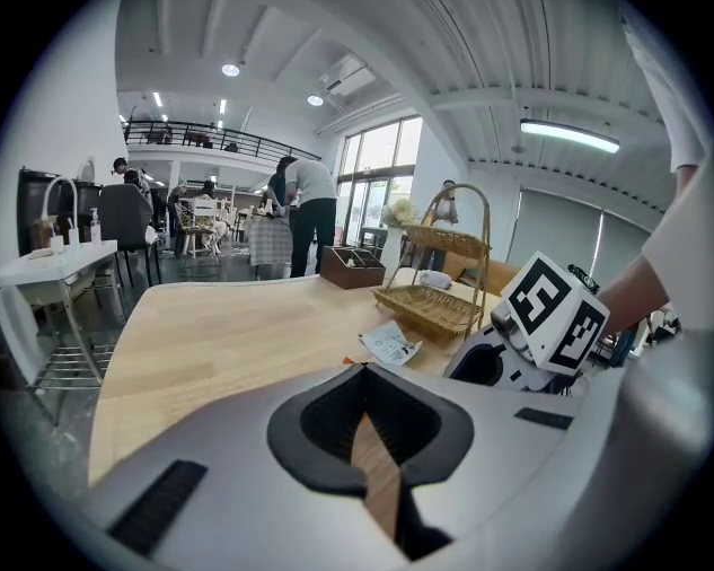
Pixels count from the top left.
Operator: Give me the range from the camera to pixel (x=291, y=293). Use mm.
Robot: 430
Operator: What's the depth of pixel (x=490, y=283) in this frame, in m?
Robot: 2.689
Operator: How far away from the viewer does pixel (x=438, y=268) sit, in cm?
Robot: 234.5
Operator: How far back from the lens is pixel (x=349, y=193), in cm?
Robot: 506.0
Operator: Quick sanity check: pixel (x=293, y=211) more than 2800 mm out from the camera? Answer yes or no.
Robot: no
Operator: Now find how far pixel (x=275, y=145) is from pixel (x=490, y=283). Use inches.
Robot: 271.2
